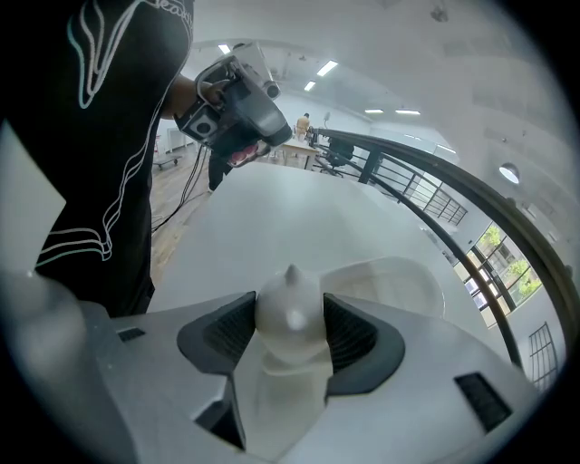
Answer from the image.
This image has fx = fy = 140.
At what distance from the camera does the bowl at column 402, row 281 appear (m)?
0.179 m
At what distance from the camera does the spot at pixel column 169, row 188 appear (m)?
1.923 m
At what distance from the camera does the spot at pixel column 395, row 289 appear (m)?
0.166 m
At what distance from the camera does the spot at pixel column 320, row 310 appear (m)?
0.096 m
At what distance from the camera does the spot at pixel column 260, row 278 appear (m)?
0.150 m
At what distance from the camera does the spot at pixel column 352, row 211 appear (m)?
0.339 m
